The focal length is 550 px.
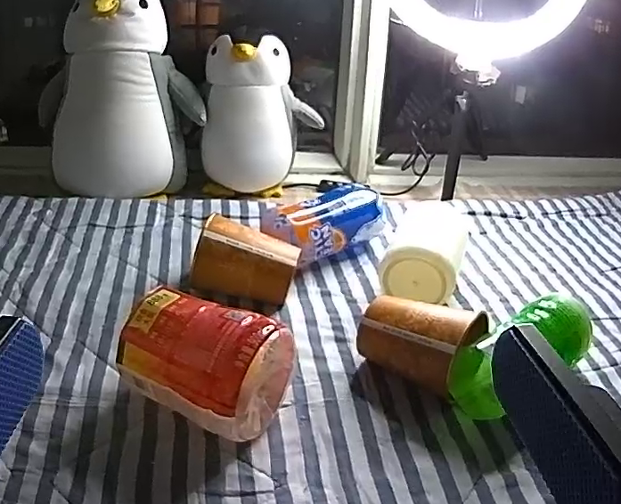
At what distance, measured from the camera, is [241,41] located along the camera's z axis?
0.642 meters

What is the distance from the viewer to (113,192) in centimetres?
65.9

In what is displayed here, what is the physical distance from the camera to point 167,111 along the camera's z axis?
0.662 m

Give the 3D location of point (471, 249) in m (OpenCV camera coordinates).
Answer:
(0.189, 0.001, 0.626)

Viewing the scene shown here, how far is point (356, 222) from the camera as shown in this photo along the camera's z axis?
1.887 ft

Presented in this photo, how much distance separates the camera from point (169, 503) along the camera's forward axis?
1.031 ft

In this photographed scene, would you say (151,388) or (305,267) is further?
(305,267)

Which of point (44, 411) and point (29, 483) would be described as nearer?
point (29, 483)

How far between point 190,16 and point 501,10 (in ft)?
1.460

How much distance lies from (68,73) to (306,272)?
0.393 meters

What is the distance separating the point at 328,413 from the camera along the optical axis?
15.71 inches

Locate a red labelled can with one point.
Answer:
(208,362)

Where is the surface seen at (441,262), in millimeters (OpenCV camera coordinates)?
(117, 11, 484)

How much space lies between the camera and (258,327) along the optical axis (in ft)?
1.145

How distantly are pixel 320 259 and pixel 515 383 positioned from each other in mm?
481

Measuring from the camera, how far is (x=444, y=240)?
50.2 cm

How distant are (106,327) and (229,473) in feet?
0.619

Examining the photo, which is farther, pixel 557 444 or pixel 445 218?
pixel 445 218
